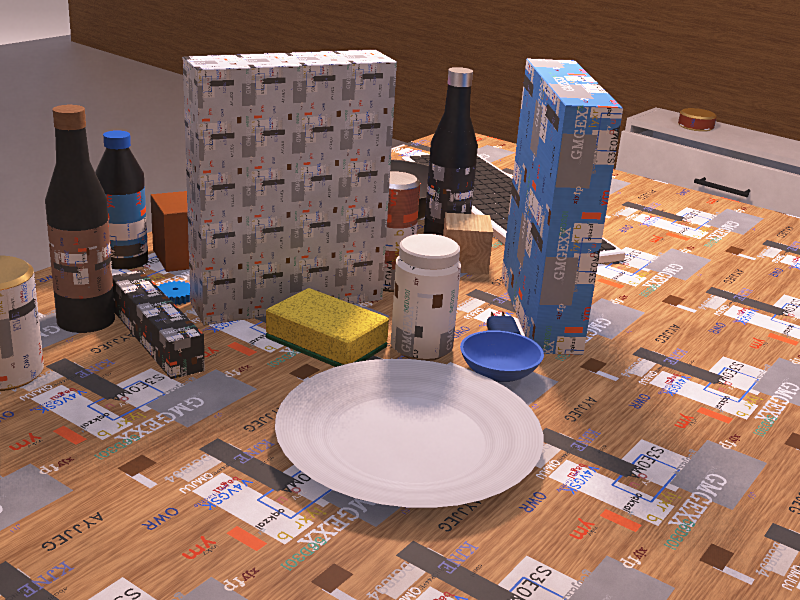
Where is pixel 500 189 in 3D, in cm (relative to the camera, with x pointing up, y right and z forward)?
(16.4, 14.9, 149.7)

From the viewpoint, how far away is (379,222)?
44.40 inches

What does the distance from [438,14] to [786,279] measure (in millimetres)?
3179

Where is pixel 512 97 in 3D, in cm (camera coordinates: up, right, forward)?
(82.7, 46.0, 413.0)

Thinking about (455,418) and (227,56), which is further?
(227,56)

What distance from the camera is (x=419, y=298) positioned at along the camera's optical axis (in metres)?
1.01

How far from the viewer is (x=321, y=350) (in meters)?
1.03

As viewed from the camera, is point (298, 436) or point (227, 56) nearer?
point (298, 436)

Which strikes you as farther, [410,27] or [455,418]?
[410,27]

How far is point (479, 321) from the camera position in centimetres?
114.0

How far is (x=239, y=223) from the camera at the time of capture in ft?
3.46

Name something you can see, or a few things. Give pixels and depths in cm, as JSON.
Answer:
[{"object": "jar", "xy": [425, 297], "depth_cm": 101.1}, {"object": "sponge", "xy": [326, 328], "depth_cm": 102.6}]

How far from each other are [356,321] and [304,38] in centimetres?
395.1

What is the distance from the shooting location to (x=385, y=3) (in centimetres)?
439.9

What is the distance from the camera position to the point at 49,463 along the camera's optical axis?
2.791ft

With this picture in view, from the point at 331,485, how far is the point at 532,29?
3.43 metres

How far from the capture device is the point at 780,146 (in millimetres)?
2317

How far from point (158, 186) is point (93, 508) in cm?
318.4
